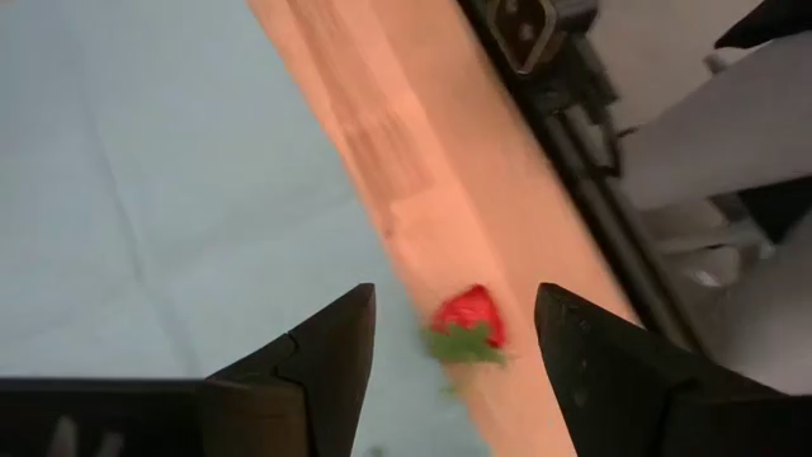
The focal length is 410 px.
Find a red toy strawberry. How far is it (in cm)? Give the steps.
Position in the image: (463, 335)
Endpoints: (430, 323), (503, 323)
Span in the image = 503 - 430 = 73 px
Real span ~ 3.0 cm
Depth = focal length * real span / span in the image = 410 * 3.0 / 73 = 16.8 cm
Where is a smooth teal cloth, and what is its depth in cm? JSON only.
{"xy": [187, 235], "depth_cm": 20.2}
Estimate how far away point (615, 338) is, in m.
0.073
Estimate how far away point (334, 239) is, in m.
0.200
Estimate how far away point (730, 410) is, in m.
0.048
